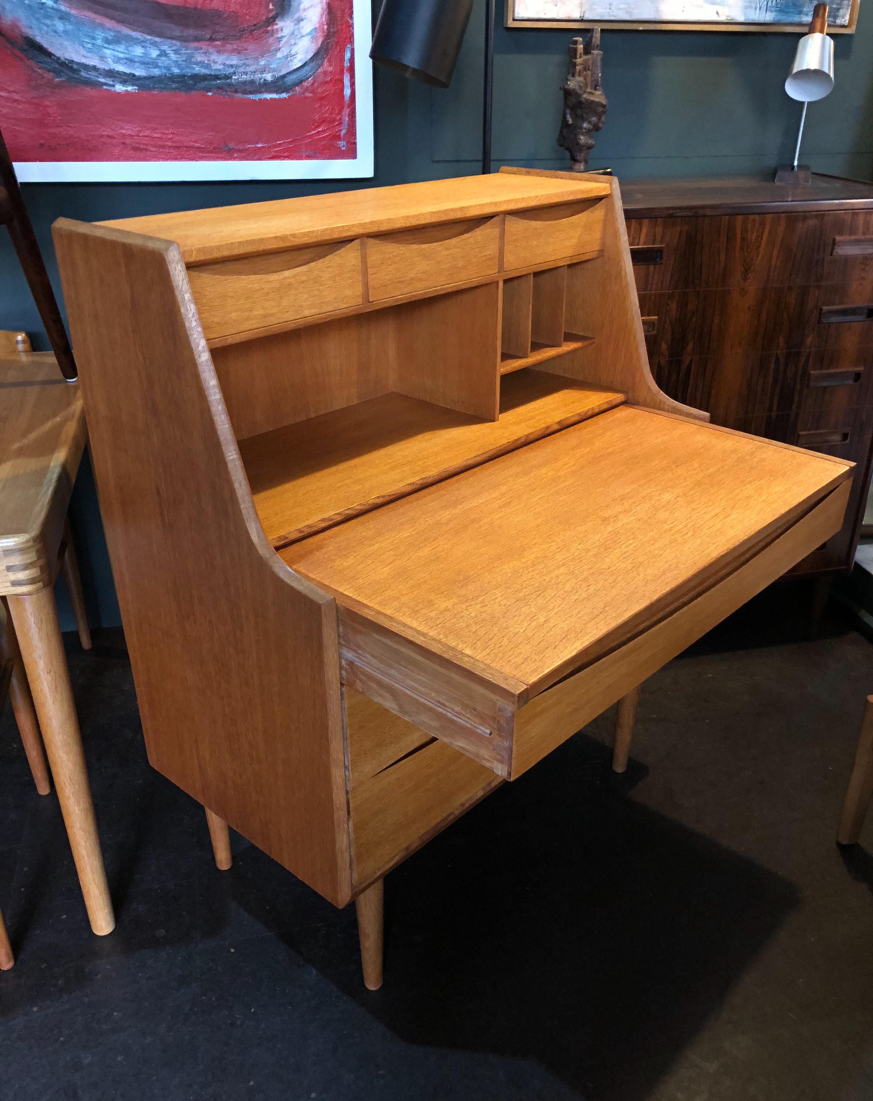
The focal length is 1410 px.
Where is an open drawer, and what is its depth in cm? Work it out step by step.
Pixel: (562, 573)
Edge pixels: (342, 661), (848, 462)
Size in the image = sqrt((848 - 342)^2 + (661 - 462)^2) = 544 px
True size ≈ 85.3 cm
Depth = focal length * true size / size in the image = 1410 * 85.3 / 544 = 221.1 cm
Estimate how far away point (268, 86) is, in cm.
318.0
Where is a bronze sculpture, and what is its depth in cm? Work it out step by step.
Pixel: (583, 99)
Edge pixels: (575, 171), (589, 31)
Size in the image = sqrt((589 - 575)^2 + (171 - 31)^2) = 141 px
True size ≈ 32.1 cm
Depth = focal length * true size / size in the image = 1410 * 32.1 / 141 = 321.0 cm
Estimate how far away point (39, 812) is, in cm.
302.5
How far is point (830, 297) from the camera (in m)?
3.249
